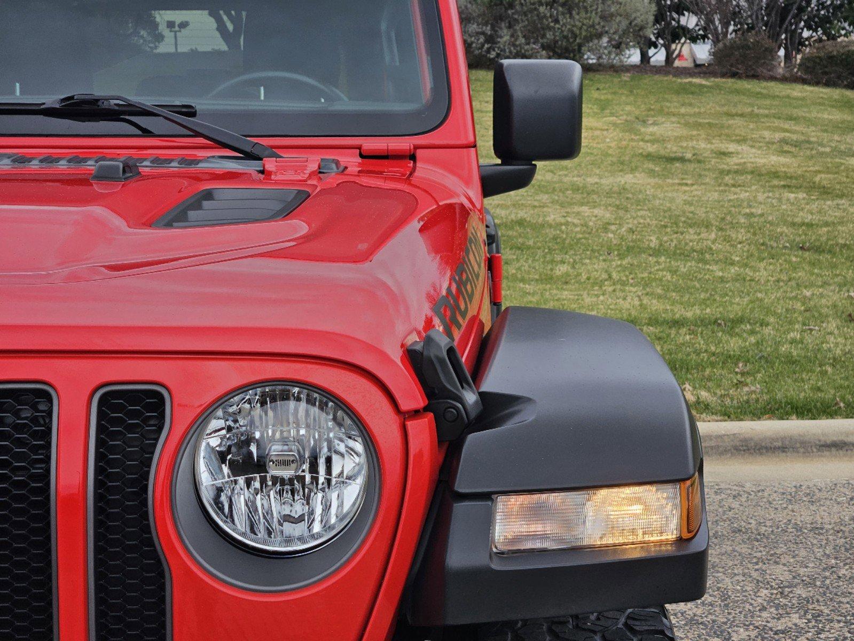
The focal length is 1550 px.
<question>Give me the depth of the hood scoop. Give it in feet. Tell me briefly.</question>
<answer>6.7ft from the camera.</answer>
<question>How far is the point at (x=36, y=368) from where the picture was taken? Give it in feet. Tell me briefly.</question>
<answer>Approximately 5.2ft.</answer>
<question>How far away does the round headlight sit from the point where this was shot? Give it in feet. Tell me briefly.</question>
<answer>Estimated at 5.3ft.</answer>
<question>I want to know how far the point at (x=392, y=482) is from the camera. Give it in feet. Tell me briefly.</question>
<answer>Close to 5.3ft.</answer>
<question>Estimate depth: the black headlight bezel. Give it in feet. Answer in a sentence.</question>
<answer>The camera is 5.3ft from the black headlight bezel.</answer>
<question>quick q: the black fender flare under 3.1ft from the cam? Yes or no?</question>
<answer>no</answer>
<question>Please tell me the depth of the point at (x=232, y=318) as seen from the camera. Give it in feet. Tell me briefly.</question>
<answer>Approximately 5.3ft.</answer>
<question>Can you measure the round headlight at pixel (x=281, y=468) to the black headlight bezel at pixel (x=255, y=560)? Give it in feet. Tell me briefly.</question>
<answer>Best guess: 0.3ft.</answer>
